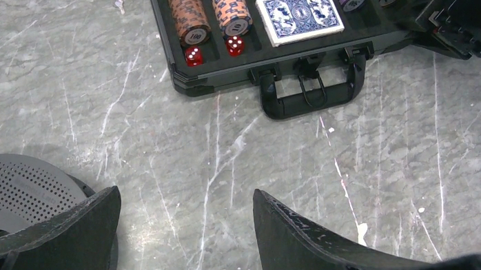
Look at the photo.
- Compared with the jaws, is the handle located at (282, 108) on the left or the right? Format: JSON
- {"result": "right"}
- Is the black case located at (373, 36) on the gripper's right or left side? Format: JSON
- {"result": "right"}
- how far is the black case located at (373, 36) in front of gripper along the direction its pointing
Use centimeters. Format: JSON
- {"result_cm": 26.4}
